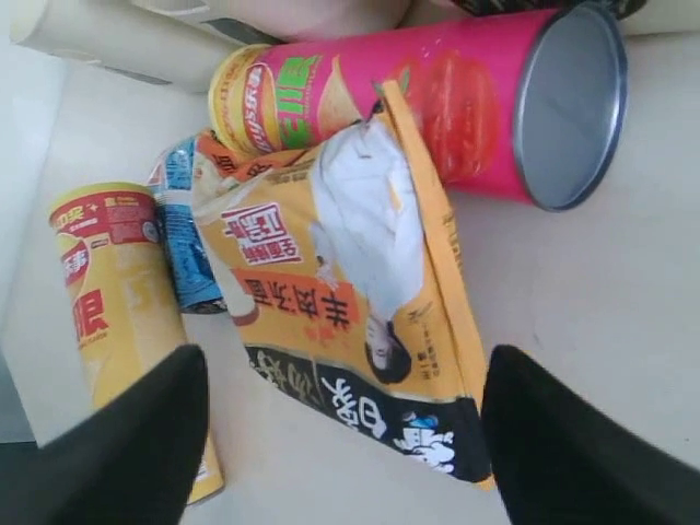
Looking at pixel (113, 311) and the bag at (350, 295), the one further back is pixel (113, 311).
Measured in 3D, the distance from pixel (113, 311) to the bag at (350, 295) is 20.1 centimetres.
Comparing pixel (548, 497) with pixel (348, 496), the object at greater depth is pixel (348, 496).
The distance from the camera to pixel (459, 41) is 18.2 centimetres.
